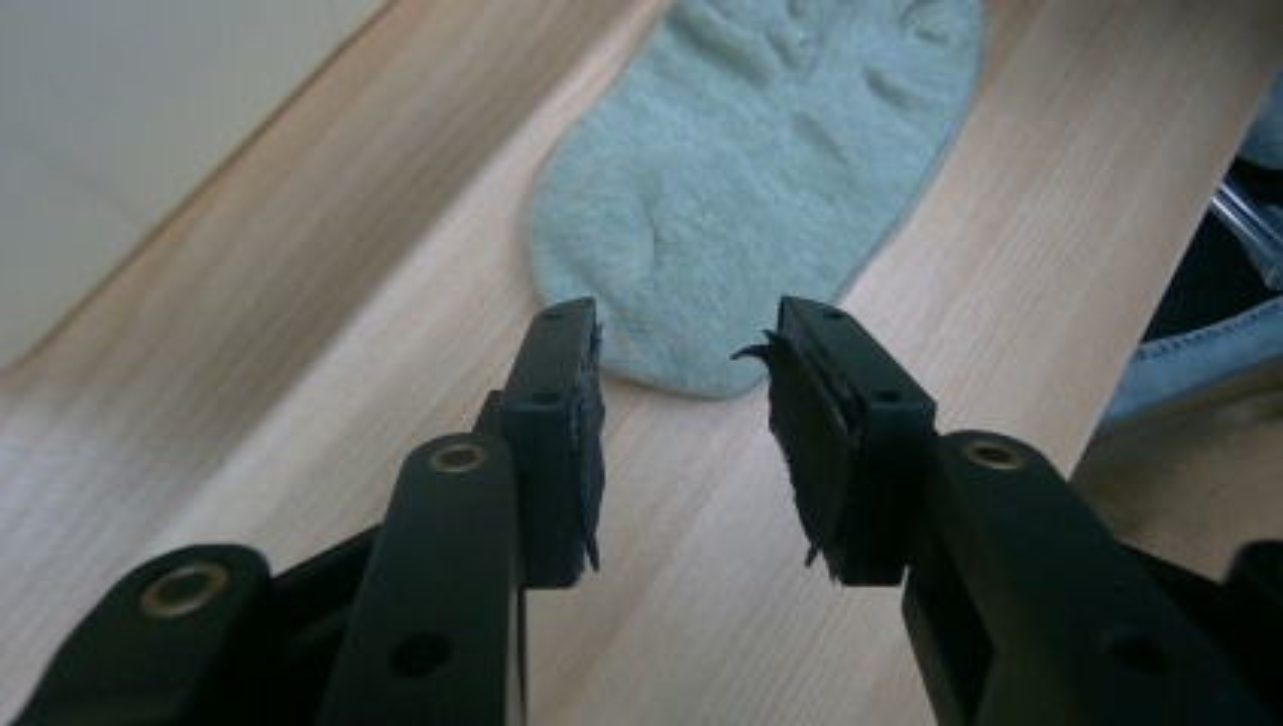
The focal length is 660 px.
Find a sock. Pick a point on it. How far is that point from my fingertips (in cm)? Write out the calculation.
Where the fingertips would meet: pixel (697, 406), depth ≈ 11.4 cm
Sock: pixel (767, 167), depth ≈ 16.9 cm
Forward = object depth - fingertip depth = 16.9 - 11.4 = 5.5 cm
Right of the fingertips ≈ 2.3 cm
Down from the fingertips ≈ -5.8 cm
Distance = √(forward² + right² + down²) = √(5.5² + 2.3² + (-5.8)²) = 8.3 cm
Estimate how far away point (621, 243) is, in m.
0.155
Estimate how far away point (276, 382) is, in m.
0.142
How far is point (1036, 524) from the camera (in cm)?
6.3
